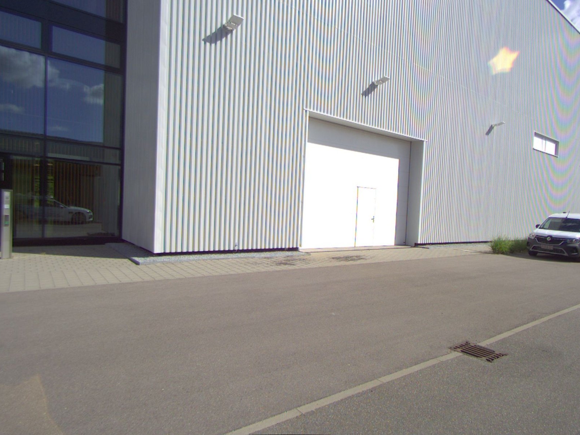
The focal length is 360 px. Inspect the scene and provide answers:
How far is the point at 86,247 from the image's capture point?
10.1 meters

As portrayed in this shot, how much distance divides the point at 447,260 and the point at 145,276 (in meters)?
8.83

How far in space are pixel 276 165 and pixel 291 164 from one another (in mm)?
577

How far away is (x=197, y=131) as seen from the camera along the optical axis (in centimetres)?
934

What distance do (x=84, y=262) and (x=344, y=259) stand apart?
21.1ft

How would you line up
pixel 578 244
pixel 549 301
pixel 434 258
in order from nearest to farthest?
1. pixel 549 301
2. pixel 434 258
3. pixel 578 244

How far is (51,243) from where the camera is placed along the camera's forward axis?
10.5 m

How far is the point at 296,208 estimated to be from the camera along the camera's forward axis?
11392 mm

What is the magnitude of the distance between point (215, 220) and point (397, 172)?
8.95 m

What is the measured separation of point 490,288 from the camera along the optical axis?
25.4 ft

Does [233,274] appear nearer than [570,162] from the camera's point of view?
Yes

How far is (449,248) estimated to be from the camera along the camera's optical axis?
46.6 ft

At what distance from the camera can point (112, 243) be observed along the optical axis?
34.9 ft

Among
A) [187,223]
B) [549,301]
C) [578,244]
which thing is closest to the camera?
[549,301]

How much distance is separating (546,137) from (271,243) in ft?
75.0

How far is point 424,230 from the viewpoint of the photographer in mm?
15689

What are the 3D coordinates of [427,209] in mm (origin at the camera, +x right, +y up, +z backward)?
(6050, 330, -15756)

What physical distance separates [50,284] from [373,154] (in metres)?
11.7

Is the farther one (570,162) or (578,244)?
(570,162)

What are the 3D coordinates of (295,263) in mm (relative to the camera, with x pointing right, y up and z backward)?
(141, -1128, -9135)

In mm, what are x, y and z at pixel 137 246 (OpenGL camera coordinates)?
(-4376, -806, -10208)

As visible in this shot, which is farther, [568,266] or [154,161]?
[568,266]

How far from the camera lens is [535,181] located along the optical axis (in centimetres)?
2288
